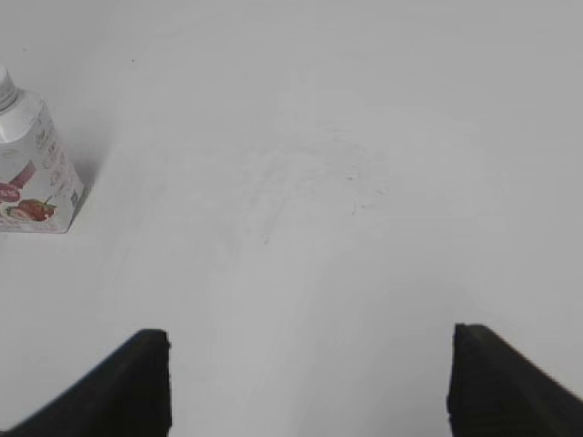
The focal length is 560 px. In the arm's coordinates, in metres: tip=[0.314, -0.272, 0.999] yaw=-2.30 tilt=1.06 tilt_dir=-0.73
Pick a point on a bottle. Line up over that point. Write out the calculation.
Bottle: at (21, 163)
Spot straight below the gripper: below the picture
Gap right in the picture ≈ -0.191 m
Gap up in the picture ≈ 0.229 m
Picture right, in the arm's axes = (cos(yaw), sin(yaw)) = (cos(-2.30), sin(-2.30)) = (-0.666, -0.746)
Picture up, in the arm's axes = (-sin(yaw), cos(yaw)) = (0.746, -0.666)
Move = gap right * picture right + gap up * picture up = -0.191 * (-0.666, -0.746) + 0.229 * (0.746, -0.666) = (0.298, -0.010) m
New position = tip + move = (0.314, -0.272) + (0.298, -0.010) = (0.612, -0.282) m
Distance to move = sqrt(0.298^2 + (-0.010)^2) = 0.298 m
Already lined up (within 0.02 m)? 0.298 >= 0.02, so no
